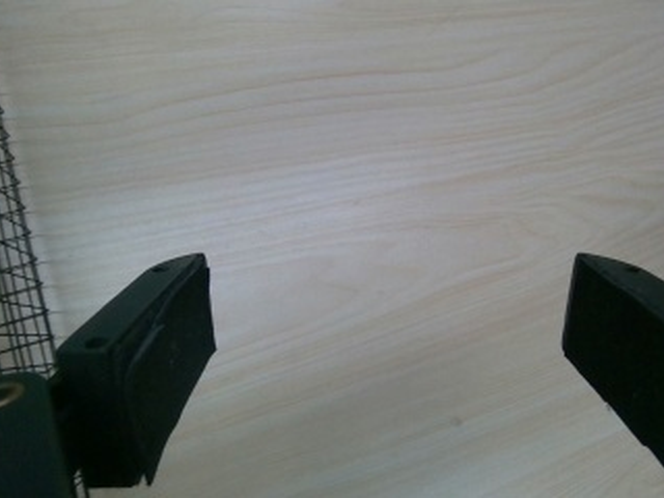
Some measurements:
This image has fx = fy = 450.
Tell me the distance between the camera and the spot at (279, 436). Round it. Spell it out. twenty-three centimetres
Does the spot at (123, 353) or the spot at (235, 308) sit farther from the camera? the spot at (235, 308)
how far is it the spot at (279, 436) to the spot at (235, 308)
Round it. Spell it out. seven centimetres
